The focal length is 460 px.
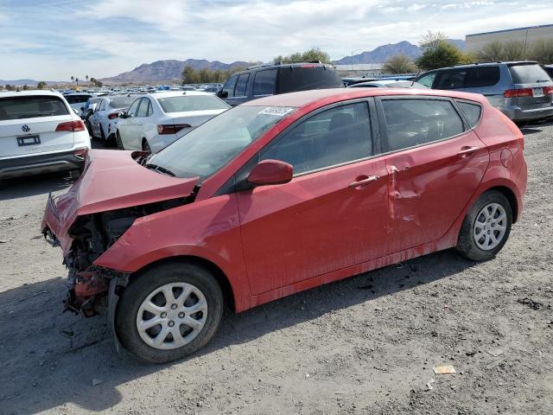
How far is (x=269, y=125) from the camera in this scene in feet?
11.4

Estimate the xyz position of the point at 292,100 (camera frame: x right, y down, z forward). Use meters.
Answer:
(0.13, -0.90, 3.86)

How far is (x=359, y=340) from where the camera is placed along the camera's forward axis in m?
3.30

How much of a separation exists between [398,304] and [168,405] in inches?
77.7

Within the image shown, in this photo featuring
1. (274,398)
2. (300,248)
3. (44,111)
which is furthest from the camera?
(44,111)

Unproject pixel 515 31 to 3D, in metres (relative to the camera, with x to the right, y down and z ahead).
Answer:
(31.57, -23.24, 60.78)

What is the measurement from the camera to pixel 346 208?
138 inches

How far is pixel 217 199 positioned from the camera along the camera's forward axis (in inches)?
123

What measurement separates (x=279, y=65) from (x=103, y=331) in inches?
326

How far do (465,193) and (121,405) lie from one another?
3.22m

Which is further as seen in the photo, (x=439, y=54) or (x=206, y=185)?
(x=439, y=54)

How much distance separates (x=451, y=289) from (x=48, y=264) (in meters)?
4.05

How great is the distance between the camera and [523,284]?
397 cm

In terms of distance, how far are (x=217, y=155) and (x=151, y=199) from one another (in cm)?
70

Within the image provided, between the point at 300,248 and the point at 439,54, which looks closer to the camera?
the point at 300,248

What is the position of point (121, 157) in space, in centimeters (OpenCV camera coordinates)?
(-144, -46, 426)

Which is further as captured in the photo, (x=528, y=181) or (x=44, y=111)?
(x=44, y=111)

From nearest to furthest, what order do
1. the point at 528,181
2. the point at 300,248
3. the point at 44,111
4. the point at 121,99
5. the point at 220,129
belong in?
the point at 300,248, the point at 220,129, the point at 528,181, the point at 44,111, the point at 121,99

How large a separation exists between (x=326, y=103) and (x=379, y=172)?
0.69 metres

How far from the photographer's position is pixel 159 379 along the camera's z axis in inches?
117

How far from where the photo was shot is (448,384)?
2801 millimetres

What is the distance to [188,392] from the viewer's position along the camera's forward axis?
9.36 feet

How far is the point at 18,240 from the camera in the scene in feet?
18.7
